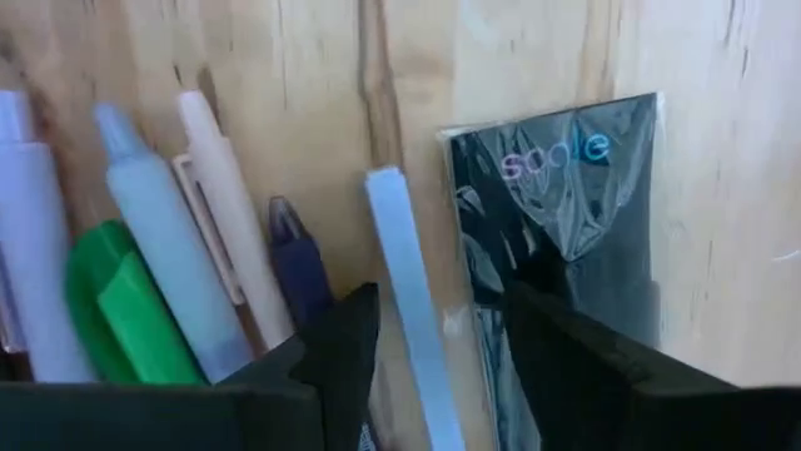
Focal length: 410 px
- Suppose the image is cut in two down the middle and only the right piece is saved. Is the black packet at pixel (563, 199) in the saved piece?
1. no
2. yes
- 2
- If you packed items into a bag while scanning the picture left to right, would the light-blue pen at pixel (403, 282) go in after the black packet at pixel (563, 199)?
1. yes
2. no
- 2
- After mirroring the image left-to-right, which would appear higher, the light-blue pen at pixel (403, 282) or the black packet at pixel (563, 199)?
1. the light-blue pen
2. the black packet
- 2
